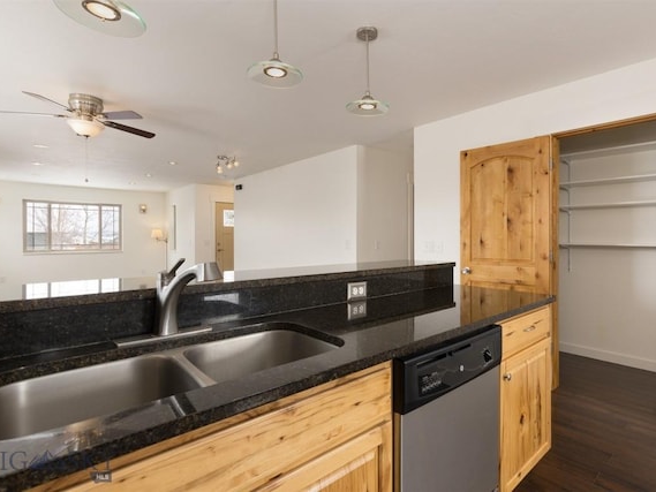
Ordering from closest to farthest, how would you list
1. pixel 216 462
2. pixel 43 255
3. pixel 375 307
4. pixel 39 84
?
pixel 216 462 → pixel 375 307 → pixel 39 84 → pixel 43 255

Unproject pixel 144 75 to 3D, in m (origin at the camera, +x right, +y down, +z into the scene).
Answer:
(-1.36, -1.27, 2.72)

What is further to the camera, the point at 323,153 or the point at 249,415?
the point at 323,153

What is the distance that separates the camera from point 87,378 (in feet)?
3.23

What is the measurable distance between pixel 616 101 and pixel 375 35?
1.83 meters

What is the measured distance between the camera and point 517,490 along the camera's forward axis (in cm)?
174

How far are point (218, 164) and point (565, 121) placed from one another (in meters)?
4.48

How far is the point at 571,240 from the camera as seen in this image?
366cm

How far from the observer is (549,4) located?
5.97ft

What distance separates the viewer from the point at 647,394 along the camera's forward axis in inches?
105

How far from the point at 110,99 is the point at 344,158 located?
265cm

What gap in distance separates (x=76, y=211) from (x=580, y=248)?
32.3 feet

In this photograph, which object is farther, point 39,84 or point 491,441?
point 39,84

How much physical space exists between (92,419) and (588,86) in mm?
3426

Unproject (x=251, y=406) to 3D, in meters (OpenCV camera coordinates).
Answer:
(-0.15, 0.33, 0.73)

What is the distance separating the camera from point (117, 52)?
7.84ft

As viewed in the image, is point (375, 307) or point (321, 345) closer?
point (321, 345)

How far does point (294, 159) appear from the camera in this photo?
550 cm

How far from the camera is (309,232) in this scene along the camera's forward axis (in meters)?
5.37

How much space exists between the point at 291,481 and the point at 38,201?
9.62 metres

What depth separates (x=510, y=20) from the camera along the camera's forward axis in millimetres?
1953

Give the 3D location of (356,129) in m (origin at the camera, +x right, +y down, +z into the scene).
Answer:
(0.33, -1.30, 3.98)

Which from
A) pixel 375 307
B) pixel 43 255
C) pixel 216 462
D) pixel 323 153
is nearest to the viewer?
pixel 216 462
